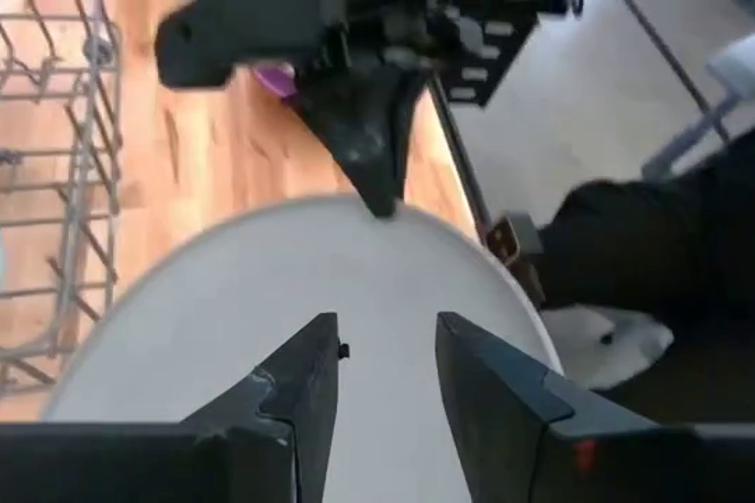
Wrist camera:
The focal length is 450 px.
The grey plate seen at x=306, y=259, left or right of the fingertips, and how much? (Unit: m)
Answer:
0.034 to the left
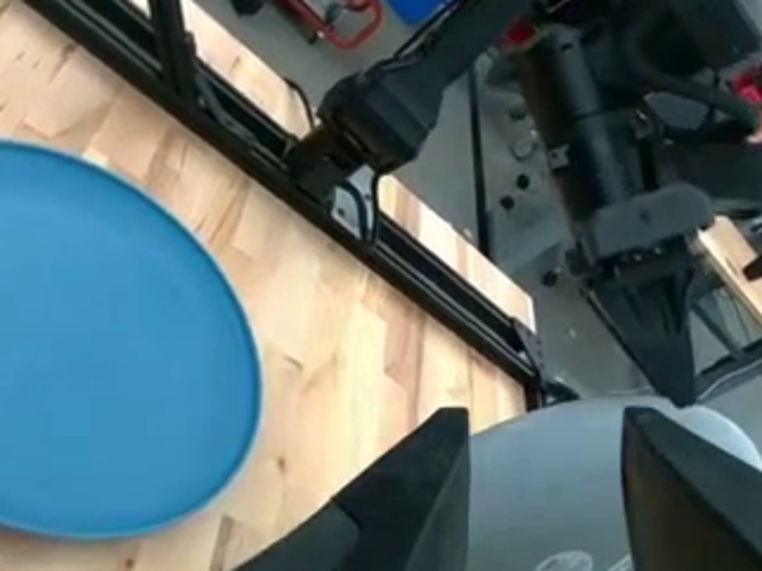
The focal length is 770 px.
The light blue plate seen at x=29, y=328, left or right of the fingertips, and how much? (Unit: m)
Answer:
0.274 to the left
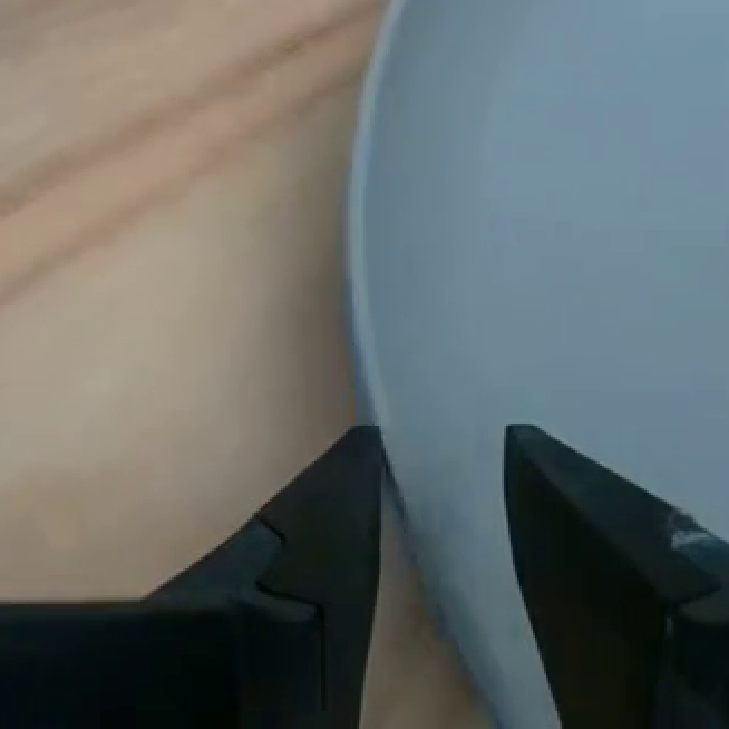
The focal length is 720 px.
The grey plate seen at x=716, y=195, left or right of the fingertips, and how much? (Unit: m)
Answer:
0.075 to the right
